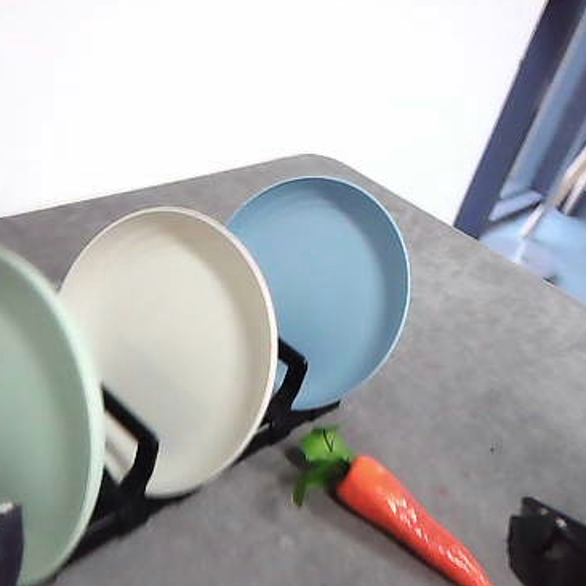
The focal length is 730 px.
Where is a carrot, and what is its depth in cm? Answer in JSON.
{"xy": [367, 489], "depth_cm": 55.3}
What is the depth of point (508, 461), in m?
0.665
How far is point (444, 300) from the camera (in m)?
0.862
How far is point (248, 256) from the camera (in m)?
0.475
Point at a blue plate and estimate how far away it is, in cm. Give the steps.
Position in the image: (325, 242)
Edges: (296, 180), (368, 377)
Apparent span = √((368 - 296)² + (377 - 180)²) = 210 px
Physical span ≈ 18.5 cm
Depth = focal length × physical span / apparent span = 730 × 18.5 / 210 = 64.3 cm
